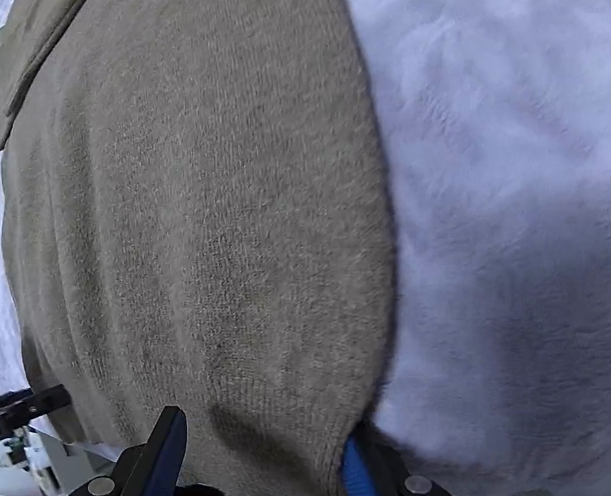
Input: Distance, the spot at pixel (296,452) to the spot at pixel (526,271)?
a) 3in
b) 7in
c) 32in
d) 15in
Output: a
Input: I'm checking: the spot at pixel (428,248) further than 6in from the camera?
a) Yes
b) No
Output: b
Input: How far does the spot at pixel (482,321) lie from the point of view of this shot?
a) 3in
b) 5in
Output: a
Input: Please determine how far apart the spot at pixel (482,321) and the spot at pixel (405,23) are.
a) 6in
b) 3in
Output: b
